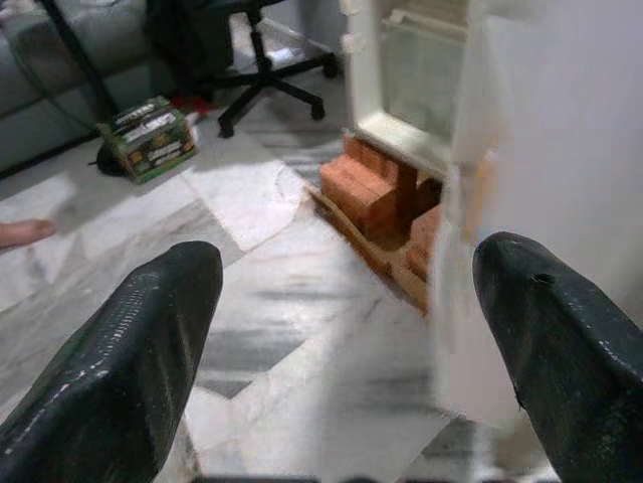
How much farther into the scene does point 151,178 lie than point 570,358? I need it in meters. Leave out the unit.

1.221

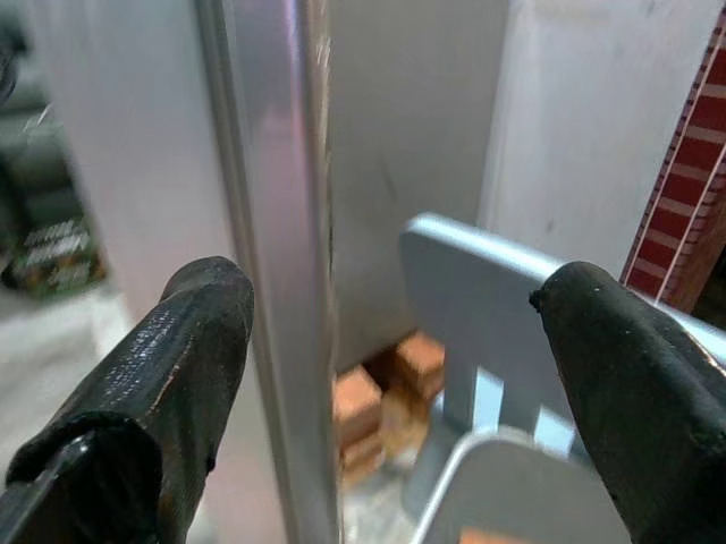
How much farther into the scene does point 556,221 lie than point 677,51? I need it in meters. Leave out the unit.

0.214

